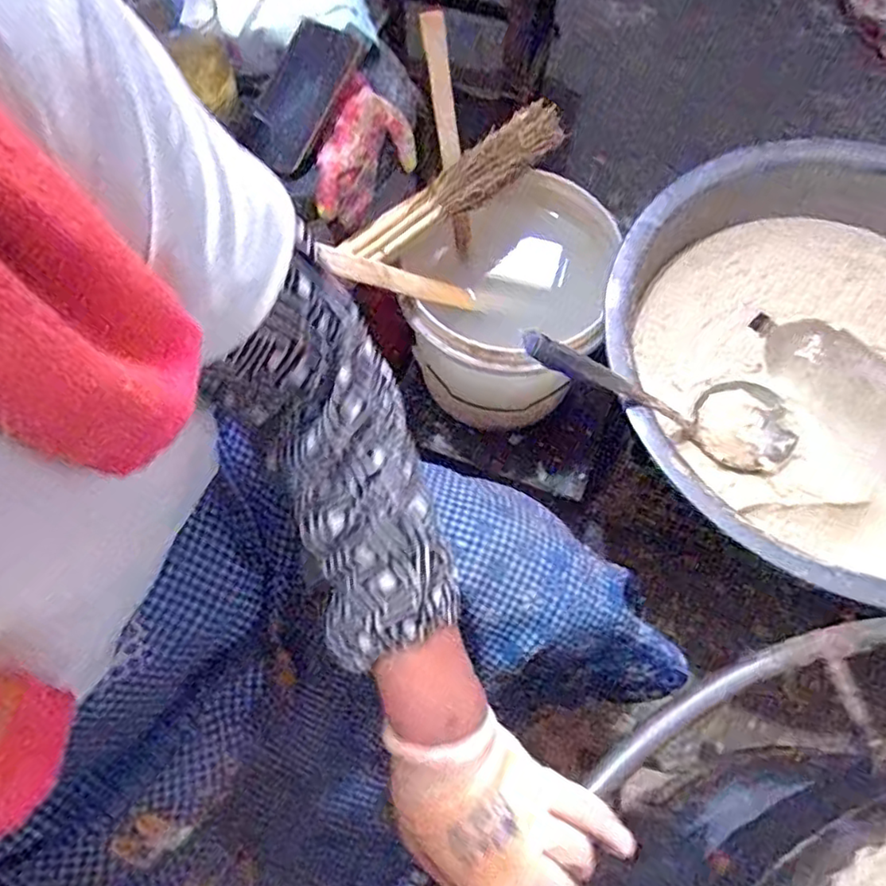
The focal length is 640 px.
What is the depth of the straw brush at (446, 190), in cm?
71.2
